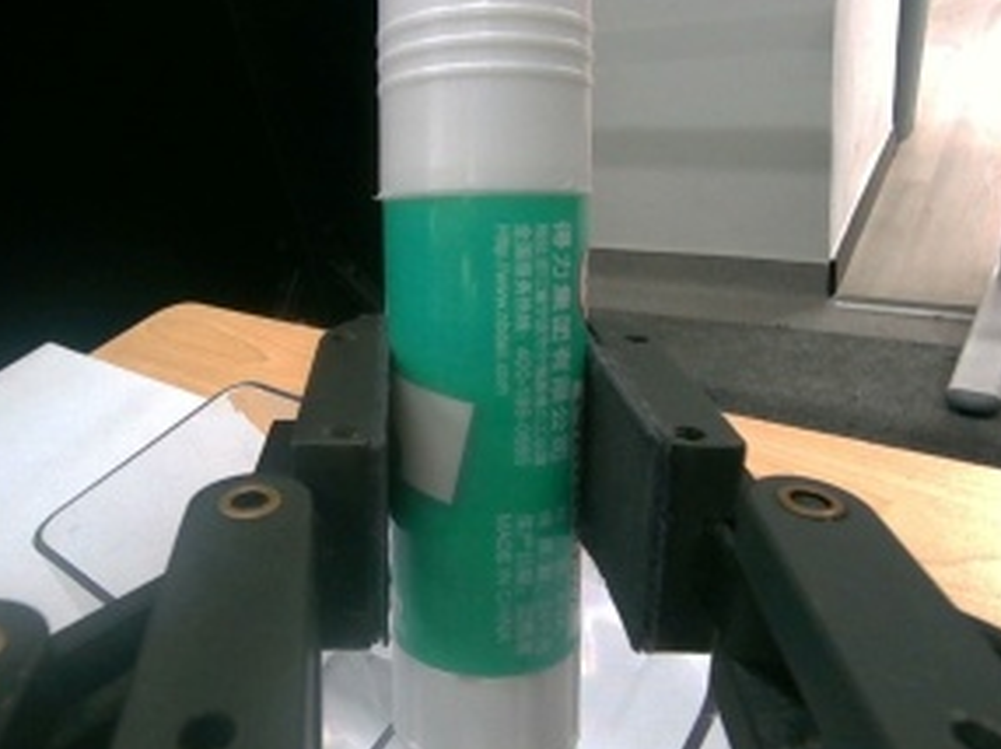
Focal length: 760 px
How wide is the green label, so I know how far to open the claw, in mm? Roughly is fine. Answer: 21 mm
i need the depth for the glue stick
Report lengths in mm. Roughly is fine. Answer: 85 mm
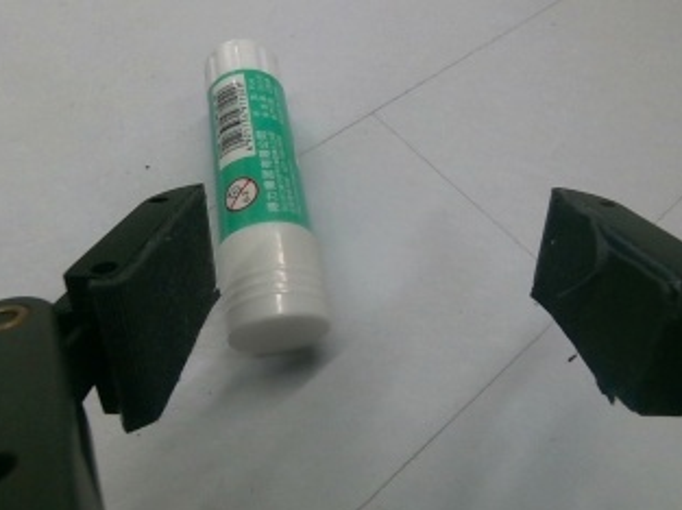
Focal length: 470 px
How wide is the glue stick, so I know how far to open the claw, in mm? Roughly is fine. Answer: 22 mm
i need the depth for the glue stick
Report lengths in mm. Roughly is fine. Answer: 112 mm
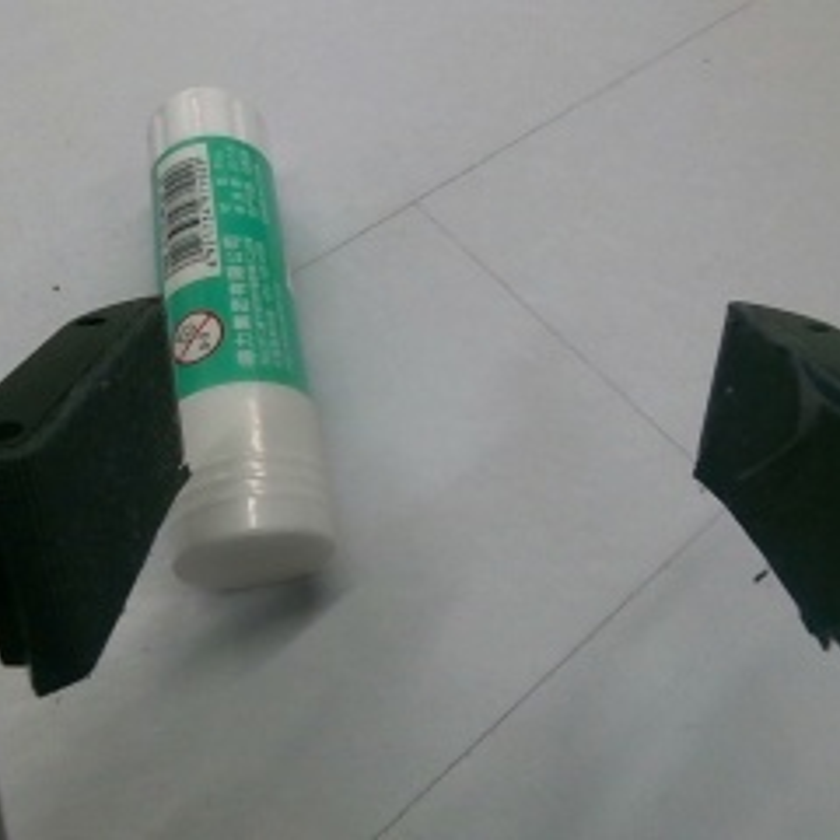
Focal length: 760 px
i need the depth for the glue stick
Report lengths in mm. Roughly is fine. Answer: 109 mm
